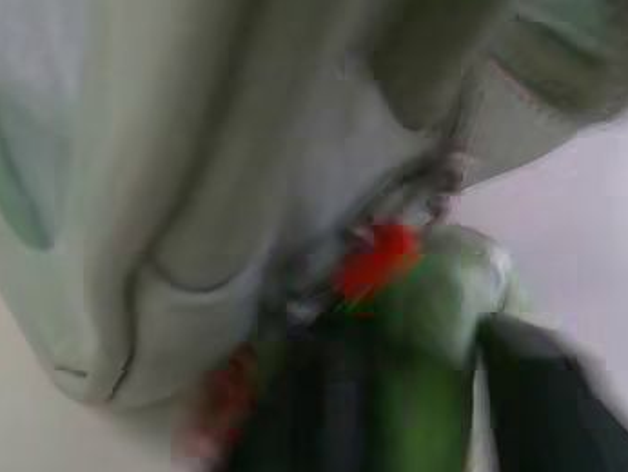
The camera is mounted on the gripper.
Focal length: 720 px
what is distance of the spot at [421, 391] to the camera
83 millimeters
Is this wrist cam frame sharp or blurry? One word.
Blurry
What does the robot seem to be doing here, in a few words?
Possibly handling something beside a soft, fabric-like item
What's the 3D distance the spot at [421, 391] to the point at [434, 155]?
32 millimeters
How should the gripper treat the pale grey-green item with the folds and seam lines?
It looks soft and flexible, so grip it gently and avoid snagging or tugging the folds.
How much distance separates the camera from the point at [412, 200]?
94 millimeters
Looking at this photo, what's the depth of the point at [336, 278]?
90 millimeters
